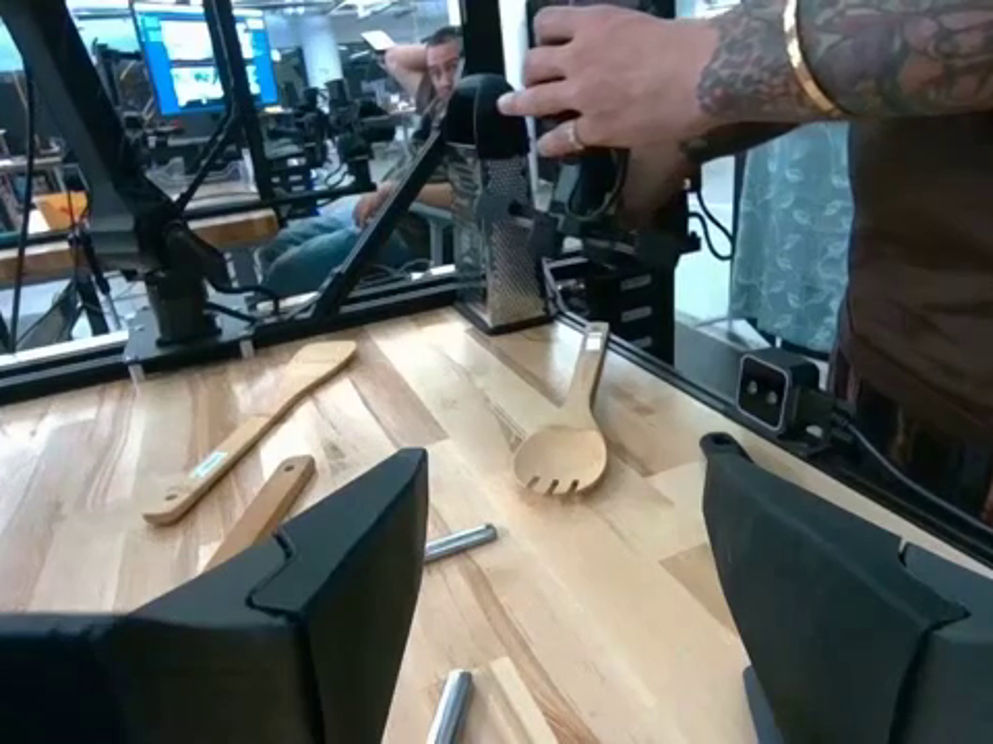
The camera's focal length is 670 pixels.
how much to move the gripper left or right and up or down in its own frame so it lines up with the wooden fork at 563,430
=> 2.4 cm right / 14.3 cm down.
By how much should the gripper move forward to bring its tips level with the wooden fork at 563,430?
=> 34.1 cm.
